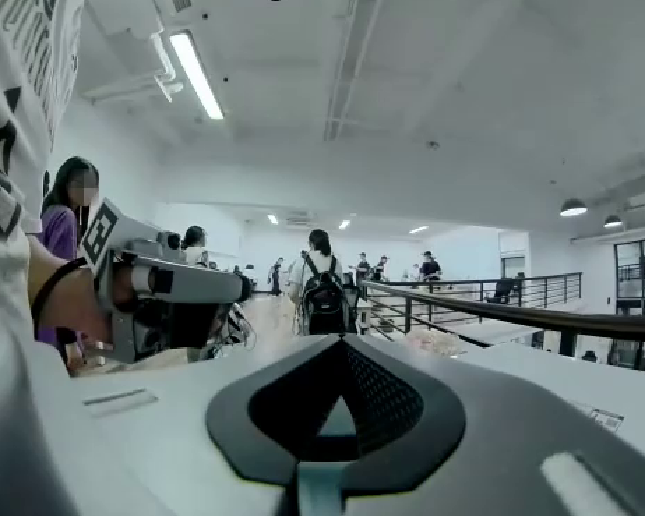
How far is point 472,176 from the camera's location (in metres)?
3.305

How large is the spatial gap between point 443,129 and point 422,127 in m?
0.365

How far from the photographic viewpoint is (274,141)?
3.145 m

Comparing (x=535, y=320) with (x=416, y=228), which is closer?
(x=535, y=320)

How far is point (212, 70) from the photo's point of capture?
1819mm

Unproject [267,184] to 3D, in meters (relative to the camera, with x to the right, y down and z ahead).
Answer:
(-0.893, -1.147, 3.195)

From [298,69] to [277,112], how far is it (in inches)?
34.55

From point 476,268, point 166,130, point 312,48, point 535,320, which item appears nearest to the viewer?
point 535,320

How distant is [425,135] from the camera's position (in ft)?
9.680

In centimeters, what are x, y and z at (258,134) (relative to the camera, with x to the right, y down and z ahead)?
(-110.6, -202.9, 312.9)

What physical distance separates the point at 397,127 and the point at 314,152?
1418mm

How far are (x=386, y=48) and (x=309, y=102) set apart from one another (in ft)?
4.149

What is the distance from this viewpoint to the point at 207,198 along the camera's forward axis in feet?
10.312

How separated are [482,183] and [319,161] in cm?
324.8

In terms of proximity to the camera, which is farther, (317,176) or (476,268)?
(476,268)

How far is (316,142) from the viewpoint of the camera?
125.31 inches

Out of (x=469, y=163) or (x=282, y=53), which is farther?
(x=469, y=163)

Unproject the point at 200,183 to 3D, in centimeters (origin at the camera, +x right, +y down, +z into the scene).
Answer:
(-203.3, -117.5, 312.4)

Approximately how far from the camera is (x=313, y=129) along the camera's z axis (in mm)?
3068

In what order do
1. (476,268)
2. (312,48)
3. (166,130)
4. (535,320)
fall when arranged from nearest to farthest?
(535,320) → (312,48) → (166,130) → (476,268)

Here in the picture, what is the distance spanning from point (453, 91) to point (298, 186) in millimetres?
2644

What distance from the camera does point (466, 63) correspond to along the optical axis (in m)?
1.421

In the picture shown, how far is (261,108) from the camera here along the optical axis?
258.0 centimetres
